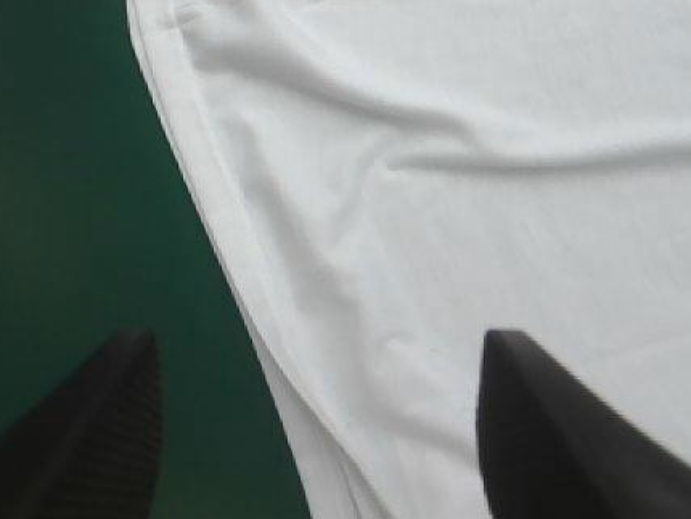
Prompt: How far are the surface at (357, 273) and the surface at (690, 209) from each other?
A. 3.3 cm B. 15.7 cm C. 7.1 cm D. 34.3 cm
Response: B

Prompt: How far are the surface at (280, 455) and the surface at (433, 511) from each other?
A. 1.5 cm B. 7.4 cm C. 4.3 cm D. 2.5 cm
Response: B

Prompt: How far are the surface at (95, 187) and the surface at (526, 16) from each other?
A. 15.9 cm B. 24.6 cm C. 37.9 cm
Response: B

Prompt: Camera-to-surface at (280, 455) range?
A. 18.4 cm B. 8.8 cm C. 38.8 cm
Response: C

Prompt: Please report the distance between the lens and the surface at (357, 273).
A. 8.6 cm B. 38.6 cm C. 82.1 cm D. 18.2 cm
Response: B

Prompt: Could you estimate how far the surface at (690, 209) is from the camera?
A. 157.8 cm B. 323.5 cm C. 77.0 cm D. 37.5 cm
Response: D

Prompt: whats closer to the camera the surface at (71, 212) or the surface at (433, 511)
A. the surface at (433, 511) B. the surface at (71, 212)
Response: A

